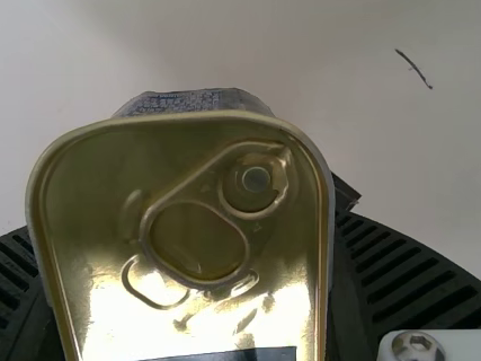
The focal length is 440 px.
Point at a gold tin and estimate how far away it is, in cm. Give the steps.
Position in the image: (180, 228)
Opposite edges: (45, 285), (327, 285)
Apparent span = 327 − 45 = 282 px
Actual span ≈ 5.2 cm
Depth = focal length × actual span / apparent span = 440 × 5.2 / 282 = 8.1 cm
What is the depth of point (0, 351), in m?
0.071
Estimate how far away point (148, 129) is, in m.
0.075
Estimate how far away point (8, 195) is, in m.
0.214
